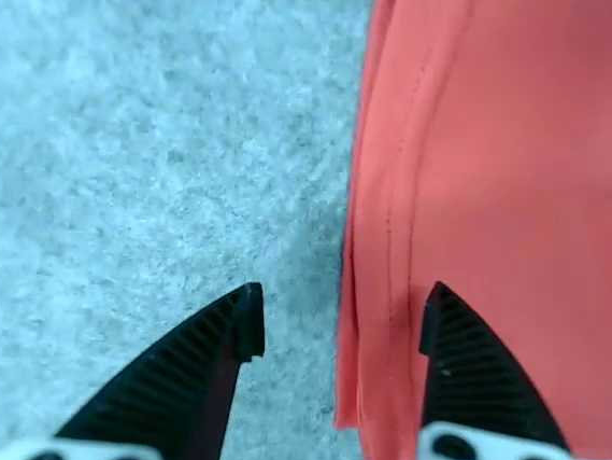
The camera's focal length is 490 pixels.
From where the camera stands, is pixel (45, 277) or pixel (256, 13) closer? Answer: pixel (256, 13)
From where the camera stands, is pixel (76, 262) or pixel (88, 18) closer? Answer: pixel (88, 18)
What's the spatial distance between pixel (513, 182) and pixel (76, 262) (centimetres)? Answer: 12.1 centimeters
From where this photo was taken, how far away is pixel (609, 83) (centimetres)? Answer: 12.3 centimeters
